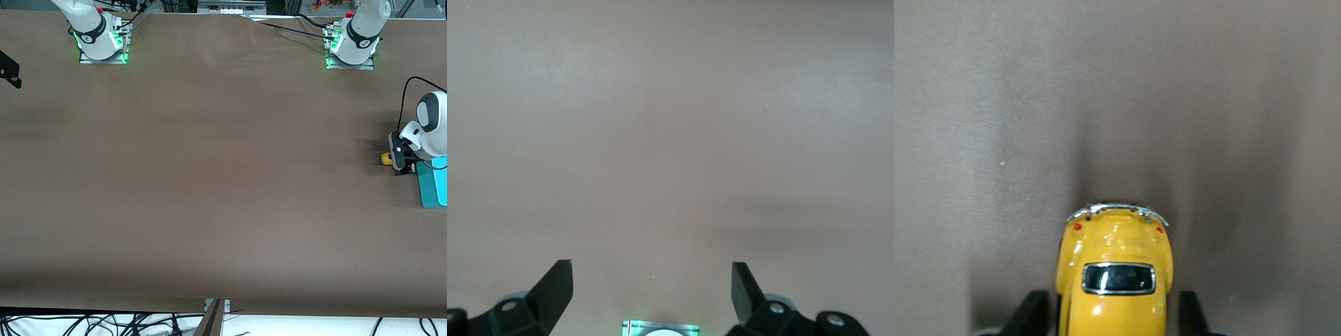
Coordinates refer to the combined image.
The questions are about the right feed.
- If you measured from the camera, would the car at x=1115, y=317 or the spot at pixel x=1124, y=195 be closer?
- the car at x=1115, y=317
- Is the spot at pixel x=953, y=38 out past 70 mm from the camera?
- yes
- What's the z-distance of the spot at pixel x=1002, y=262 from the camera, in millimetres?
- 148 mm
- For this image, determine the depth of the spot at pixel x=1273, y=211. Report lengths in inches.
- 6.1 in
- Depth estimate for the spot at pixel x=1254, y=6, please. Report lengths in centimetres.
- 14.8 cm
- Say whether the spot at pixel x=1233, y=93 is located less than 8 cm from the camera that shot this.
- no
